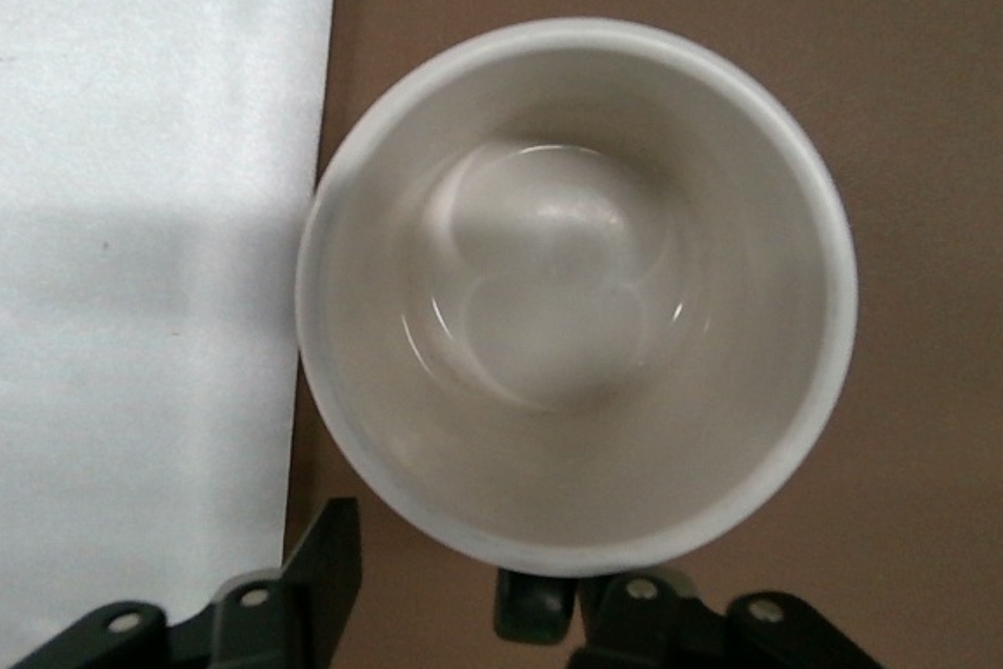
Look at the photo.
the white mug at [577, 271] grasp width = 9 centimeters
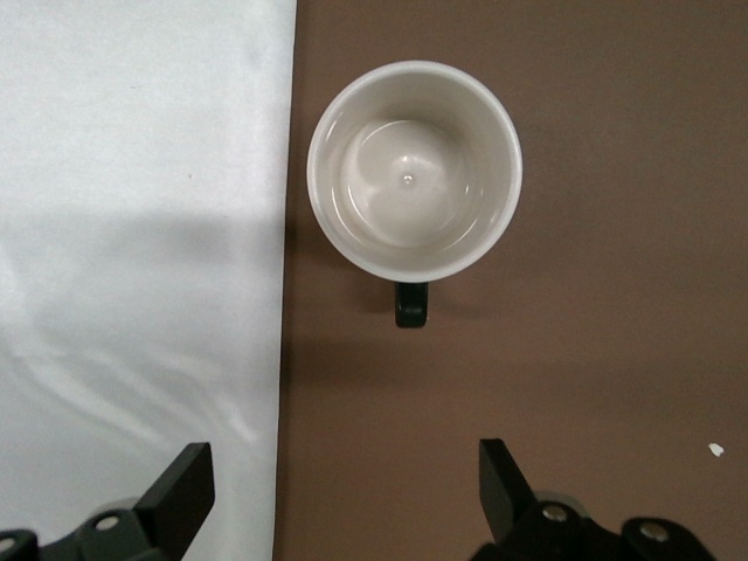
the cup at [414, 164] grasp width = 10 centimeters
